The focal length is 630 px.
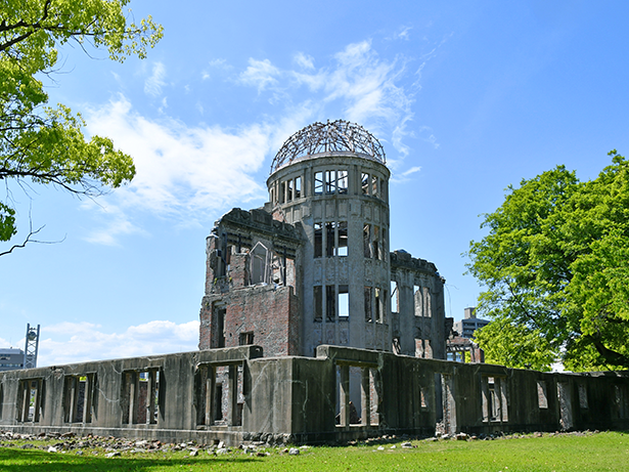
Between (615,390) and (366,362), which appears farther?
(615,390)

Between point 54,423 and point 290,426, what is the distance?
13167 millimetres

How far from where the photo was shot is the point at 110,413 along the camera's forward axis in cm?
2209

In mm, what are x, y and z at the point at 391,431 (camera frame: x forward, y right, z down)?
(19042, 2332, 5929)

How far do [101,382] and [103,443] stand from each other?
441 cm

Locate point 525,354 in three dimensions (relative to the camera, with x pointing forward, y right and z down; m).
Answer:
(28.13, 9.52, 5.36)

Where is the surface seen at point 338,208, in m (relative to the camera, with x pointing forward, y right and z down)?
(33.26, 1.25, -1.46)

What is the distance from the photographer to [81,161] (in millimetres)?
19278

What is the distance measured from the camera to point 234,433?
17317mm

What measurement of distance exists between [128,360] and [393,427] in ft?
30.4

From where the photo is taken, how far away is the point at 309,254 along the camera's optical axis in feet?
109

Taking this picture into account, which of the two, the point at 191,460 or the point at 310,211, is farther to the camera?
the point at 310,211

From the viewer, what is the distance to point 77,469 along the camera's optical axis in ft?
36.0

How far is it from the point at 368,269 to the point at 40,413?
16.6 m

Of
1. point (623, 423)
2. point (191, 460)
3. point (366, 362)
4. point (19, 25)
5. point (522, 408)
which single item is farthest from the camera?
point (623, 423)

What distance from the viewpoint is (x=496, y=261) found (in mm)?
29524

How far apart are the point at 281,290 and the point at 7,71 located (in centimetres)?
1487

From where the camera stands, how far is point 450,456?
13.5 metres

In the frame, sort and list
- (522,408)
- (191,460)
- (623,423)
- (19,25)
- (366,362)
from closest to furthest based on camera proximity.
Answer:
(191,460) < (19,25) < (366,362) < (522,408) < (623,423)

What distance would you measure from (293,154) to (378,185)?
507cm

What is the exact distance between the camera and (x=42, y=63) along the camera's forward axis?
18588 mm

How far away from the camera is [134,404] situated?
2143 centimetres

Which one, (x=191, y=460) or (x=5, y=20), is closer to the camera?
(x=191, y=460)
